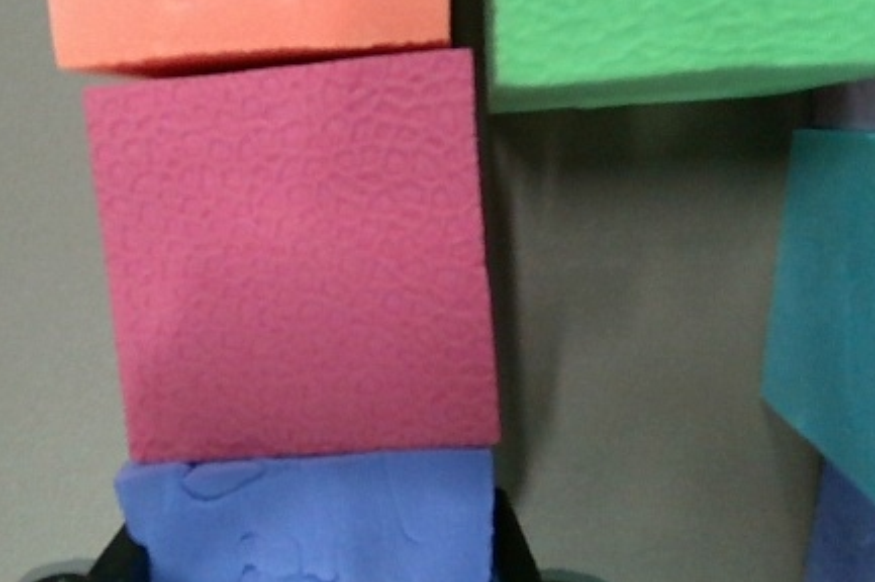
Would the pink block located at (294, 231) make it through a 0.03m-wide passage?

no

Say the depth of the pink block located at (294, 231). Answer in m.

0.114

